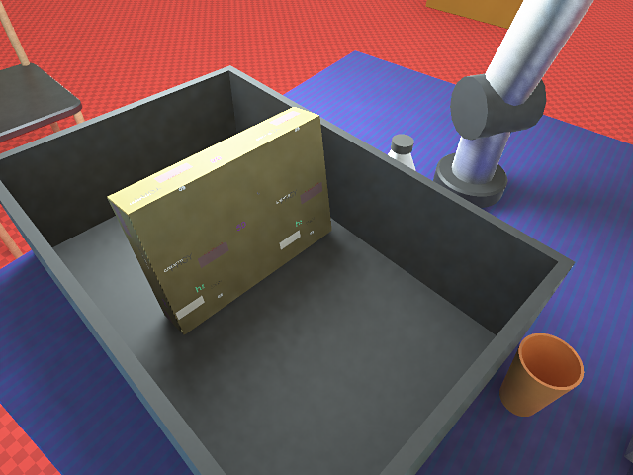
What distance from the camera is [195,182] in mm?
494

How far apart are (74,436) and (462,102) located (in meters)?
0.69

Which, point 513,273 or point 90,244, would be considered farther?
point 90,244

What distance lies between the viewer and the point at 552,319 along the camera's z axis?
2.035 ft

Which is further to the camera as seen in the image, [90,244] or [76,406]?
[90,244]

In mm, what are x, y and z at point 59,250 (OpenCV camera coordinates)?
(-395, 21, 682)

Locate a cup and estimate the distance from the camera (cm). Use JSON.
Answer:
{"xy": [546, 367], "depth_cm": 51.6}

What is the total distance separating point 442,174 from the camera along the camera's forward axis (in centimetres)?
77.9

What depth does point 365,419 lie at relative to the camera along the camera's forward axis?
517 mm

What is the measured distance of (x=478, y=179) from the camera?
755mm

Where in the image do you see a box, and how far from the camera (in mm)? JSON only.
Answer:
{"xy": [227, 215], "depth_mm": 546}

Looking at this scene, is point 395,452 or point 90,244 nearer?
point 395,452

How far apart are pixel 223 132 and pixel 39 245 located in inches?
16.22

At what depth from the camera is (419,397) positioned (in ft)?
1.76

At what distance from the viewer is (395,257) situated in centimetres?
67.2

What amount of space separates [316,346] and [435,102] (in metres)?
0.69

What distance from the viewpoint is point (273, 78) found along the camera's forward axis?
100.18 inches

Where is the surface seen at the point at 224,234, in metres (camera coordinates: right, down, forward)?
(-0.116, -0.004, 0.554)

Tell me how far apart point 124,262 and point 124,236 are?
57mm
